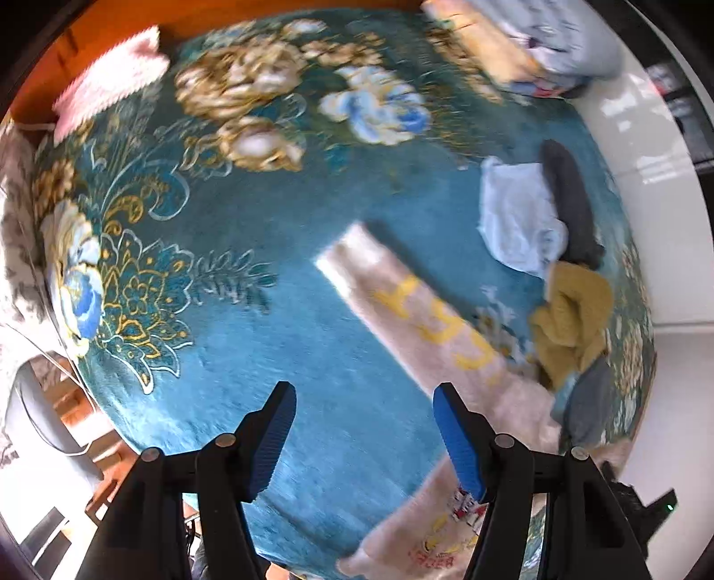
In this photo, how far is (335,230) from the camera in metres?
0.315

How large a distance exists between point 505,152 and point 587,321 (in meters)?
0.357

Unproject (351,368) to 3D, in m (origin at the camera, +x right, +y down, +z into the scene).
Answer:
(-0.011, 0.068, 0.314)

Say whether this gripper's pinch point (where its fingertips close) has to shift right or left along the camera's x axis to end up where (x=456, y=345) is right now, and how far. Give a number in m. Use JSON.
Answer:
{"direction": "right", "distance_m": 0.128}

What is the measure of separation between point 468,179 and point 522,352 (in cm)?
30.7

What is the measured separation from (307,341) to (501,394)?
310mm

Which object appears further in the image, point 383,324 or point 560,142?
point 560,142

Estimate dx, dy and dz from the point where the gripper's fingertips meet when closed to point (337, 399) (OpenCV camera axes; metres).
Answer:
(-0.028, 0.070, 0.176)

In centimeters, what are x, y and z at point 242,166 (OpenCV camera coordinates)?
(-14.5, -17.6, 27.9)

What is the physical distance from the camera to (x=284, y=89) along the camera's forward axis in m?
0.294

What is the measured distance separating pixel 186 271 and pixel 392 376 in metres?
0.274

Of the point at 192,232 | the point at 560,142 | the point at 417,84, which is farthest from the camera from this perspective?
the point at 560,142

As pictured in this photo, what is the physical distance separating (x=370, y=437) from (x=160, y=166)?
440 millimetres

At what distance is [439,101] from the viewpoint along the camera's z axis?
1.254 ft

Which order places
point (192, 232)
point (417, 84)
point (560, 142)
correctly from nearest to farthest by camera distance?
point (192, 232) < point (417, 84) < point (560, 142)

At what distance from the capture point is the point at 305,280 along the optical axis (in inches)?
11.86

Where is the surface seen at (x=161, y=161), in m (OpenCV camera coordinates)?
(-0.256, -0.190, 0.242)

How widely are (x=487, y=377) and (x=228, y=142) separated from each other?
48.4 centimetres

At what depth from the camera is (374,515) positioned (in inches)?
12.37

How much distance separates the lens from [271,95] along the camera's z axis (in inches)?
11.41

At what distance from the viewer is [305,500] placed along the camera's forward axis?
0.285 meters

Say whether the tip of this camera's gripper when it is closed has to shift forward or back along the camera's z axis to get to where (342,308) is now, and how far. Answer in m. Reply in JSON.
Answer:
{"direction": "forward", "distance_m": 0.183}

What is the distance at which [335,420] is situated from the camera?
0.999ft

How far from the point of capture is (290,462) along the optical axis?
28.3 centimetres

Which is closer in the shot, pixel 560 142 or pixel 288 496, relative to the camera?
pixel 288 496

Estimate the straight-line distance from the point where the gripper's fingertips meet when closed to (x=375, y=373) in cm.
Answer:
19.9

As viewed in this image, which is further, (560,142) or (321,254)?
(560,142)
